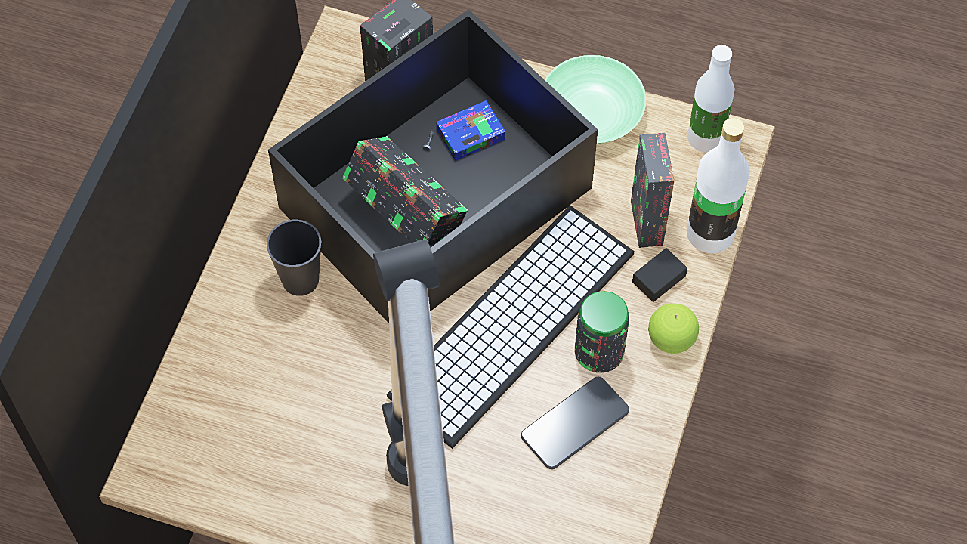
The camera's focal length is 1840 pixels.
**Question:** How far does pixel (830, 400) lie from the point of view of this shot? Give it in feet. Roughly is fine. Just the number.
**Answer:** 12

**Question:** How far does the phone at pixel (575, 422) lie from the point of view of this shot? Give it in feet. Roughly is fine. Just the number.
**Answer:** 9

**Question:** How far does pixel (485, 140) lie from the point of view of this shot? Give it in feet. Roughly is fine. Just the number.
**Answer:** 10

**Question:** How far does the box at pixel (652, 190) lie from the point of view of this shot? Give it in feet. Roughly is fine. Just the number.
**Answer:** 9

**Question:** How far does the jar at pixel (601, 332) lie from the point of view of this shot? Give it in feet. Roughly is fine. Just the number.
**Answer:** 9

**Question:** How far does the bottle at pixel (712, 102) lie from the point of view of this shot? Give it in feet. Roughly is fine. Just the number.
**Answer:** 9

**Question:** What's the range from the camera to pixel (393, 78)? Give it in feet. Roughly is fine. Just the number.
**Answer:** 9

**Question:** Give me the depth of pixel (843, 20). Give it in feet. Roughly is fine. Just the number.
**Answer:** 13

